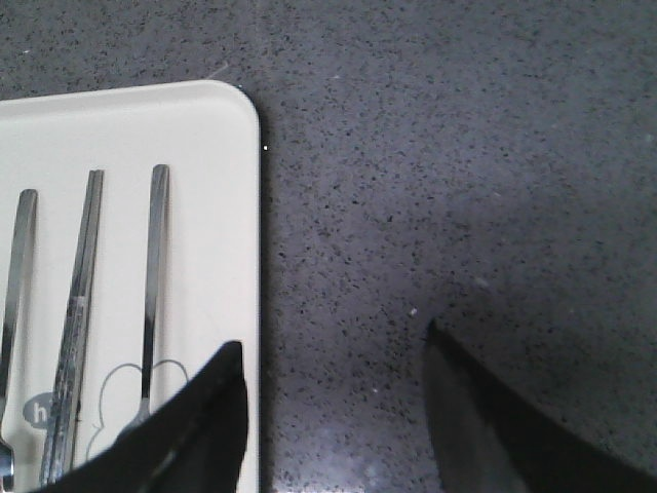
From the wrist camera, does the white plate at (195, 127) show up left or right of the gripper?
Answer:
left
Operator check: the slim silver utensil at (24, 226) left or right of TCP?
Answer:
left
Up or down from the gripper's aim in the wrist cam: how far to the white plate, in mm?
Answer:
25 mm up
Along the tool's pointing axis, how far past the tip is the white plate, in mm?
Answer:
roughly 204 mm
